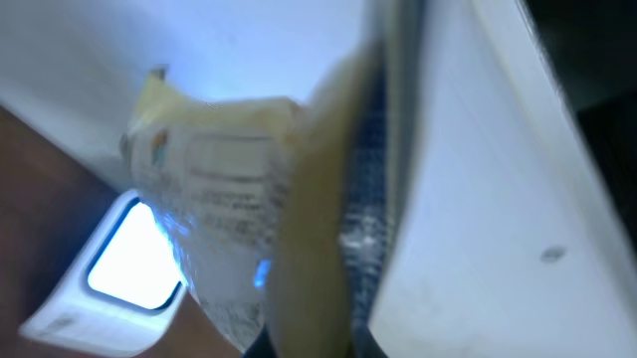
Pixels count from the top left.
**Question:** What is the distance between the camera and the surface at 147,23?
**Answer:** 26.6 centimeters.

**Question:** depth from camera for the surface at 81,61
**Answer:** 30.3 centimeters.

**Question:** For this photo, is the surface at 152,51 or the surface at 448,188 closer to the camera?
**Answer:** The surface at 152,51.

